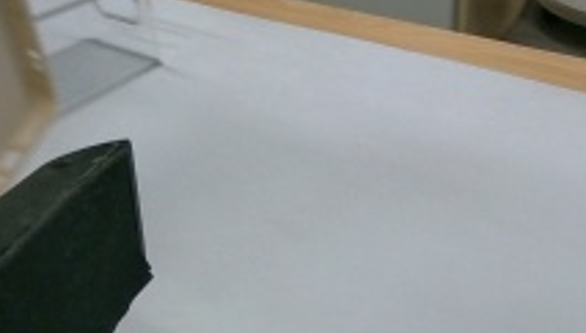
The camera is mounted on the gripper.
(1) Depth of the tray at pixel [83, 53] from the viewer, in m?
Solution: 0.51
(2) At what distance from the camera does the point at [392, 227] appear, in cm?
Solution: 31
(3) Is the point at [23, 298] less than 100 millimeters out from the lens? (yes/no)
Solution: Yes
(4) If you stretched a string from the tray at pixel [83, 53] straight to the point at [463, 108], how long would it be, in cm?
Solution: 31
